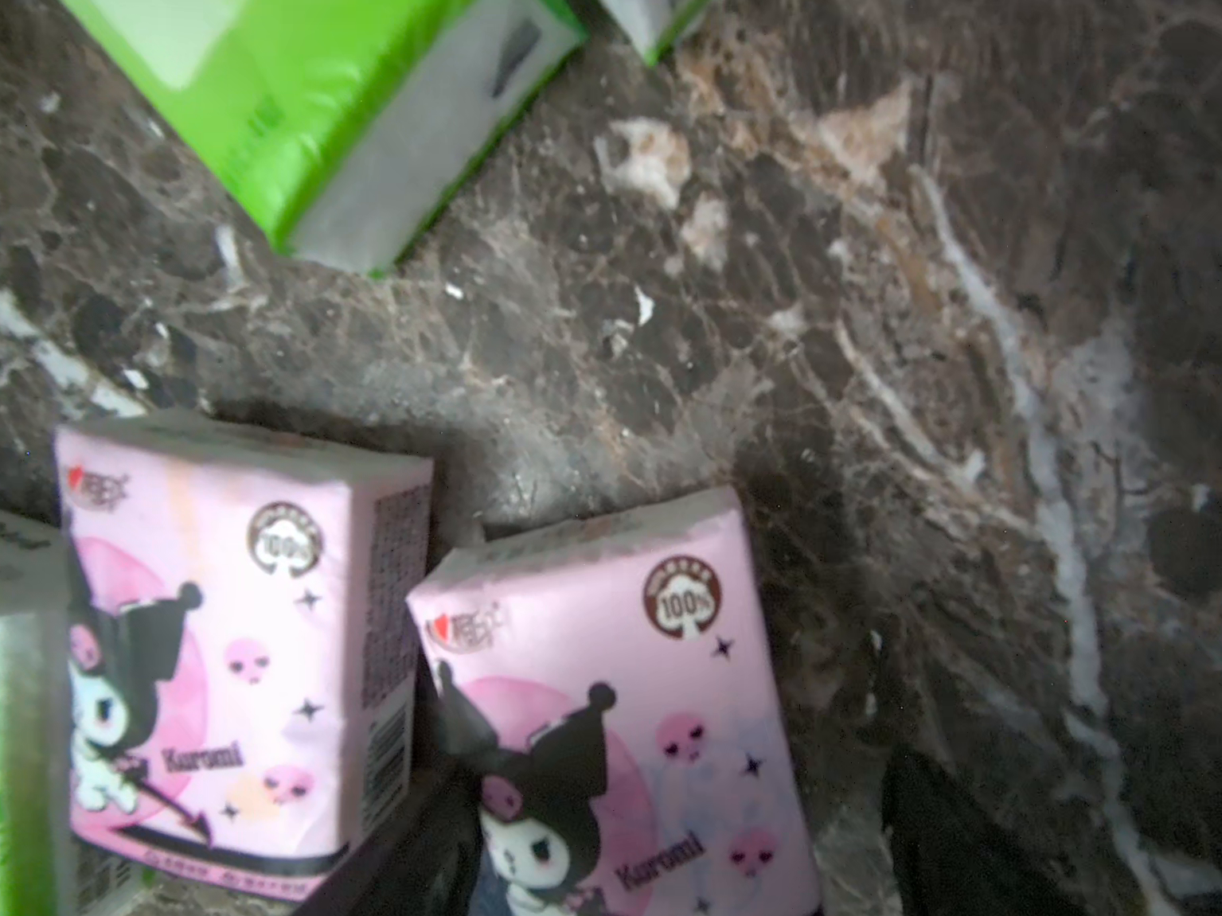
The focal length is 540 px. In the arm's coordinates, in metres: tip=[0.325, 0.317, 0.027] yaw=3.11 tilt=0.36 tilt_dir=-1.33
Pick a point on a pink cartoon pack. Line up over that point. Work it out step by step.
Pink cartoon pack: at (610, 707)
Going straight down, the gripper lands at: (682, 775)
Gap right in the image ≈ -0.010 m
Gap up in the image ≈ 0.020 m
Image right, in the arm's axes = (cos(yaw), sin(yaw)) = (cos(3.11), sin(3.11)) = (-1.000, 0.032)
Image up, in the arm's axes = (-sin(yaw), cos(yaw)) = (-0.032, -1.000)
Move = gap right · image right + gap up · image up = -0.010 · (-1.000, 0.032) + 0.020 · (-0.032, -1.000) = (0.009, -0.020) m
Goal = tip + move = (0.325, 0.317) + (0.009, -0.020) = (0.334, 0.297) m
Distance to move = √(0.009² + (-0.020)²) = 0.022 m
Already lined up (within 0.02 m)? 0.022 ≥ 0.02, so no
